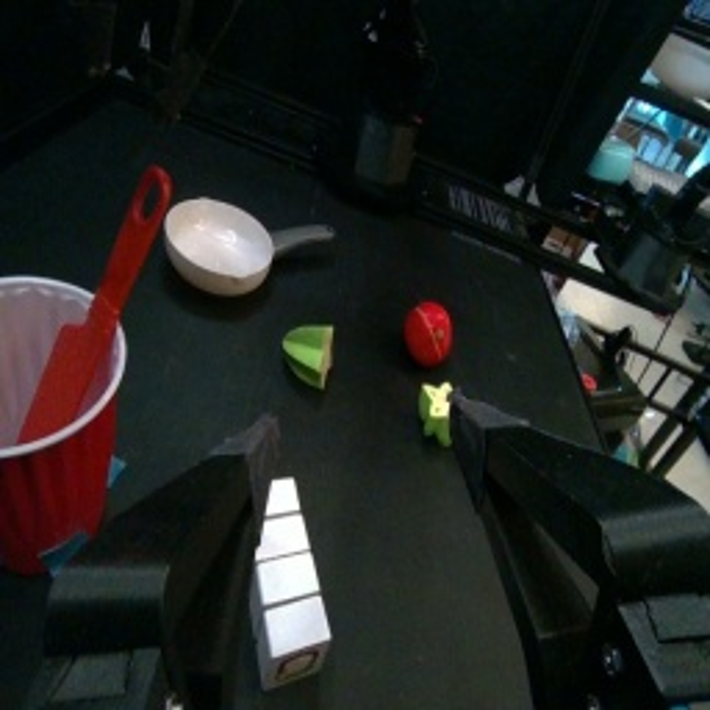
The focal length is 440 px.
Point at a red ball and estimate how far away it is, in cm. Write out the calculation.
Location: (428, 325)
Edge pixels: (406, 334), (450, 334)
Apparent size = 450 - 406 = 44 px
Actual size ≈ 5.0 cm
Depth = focal length × actual size / apparent size = 440 × 5.0 / 44 = 50.0 cm
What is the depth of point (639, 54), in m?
0.767
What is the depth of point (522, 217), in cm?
89.7
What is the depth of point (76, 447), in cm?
21.7
